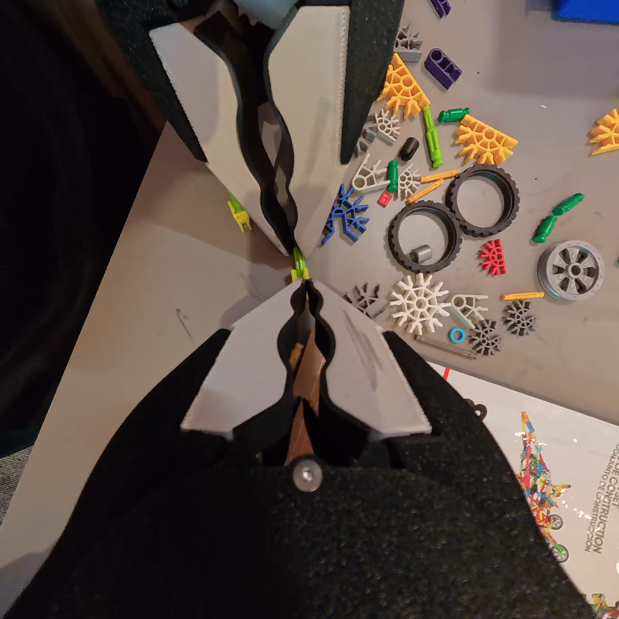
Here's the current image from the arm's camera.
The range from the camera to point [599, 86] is 17 centimetres.
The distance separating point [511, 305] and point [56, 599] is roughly 21 centimetres.
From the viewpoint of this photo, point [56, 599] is 4 centimetres away.
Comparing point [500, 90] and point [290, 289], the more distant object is point [500, 90].
